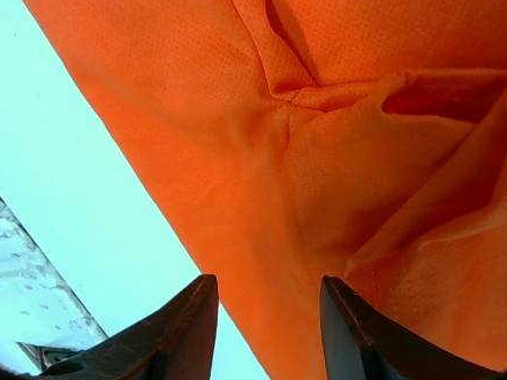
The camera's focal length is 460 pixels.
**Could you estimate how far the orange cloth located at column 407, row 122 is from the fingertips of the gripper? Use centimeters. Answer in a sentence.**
The gap between the jaw tips and the orange cloth located at column 407, row 122 is about 6.6 centimeters.

